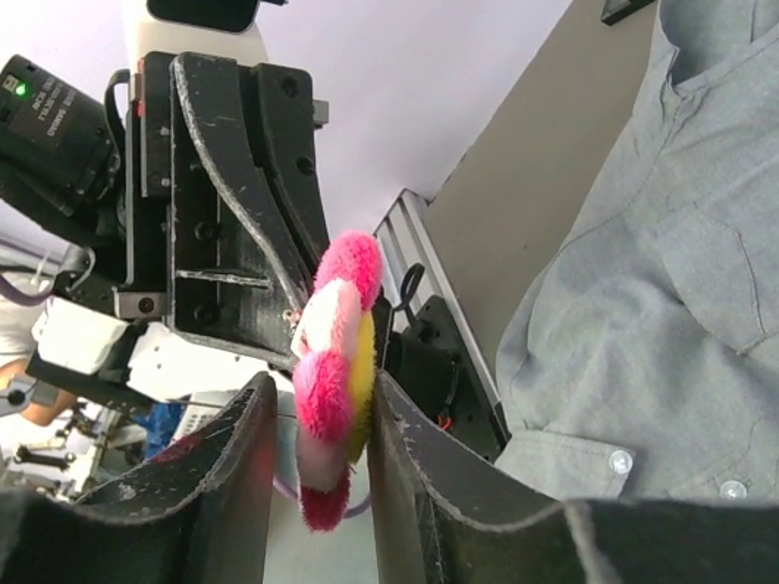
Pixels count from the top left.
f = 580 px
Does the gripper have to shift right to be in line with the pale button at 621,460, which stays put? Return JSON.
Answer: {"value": true}
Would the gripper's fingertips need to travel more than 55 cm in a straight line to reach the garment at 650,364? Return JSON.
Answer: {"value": false}
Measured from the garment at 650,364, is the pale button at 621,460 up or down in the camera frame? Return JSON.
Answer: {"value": "down"}
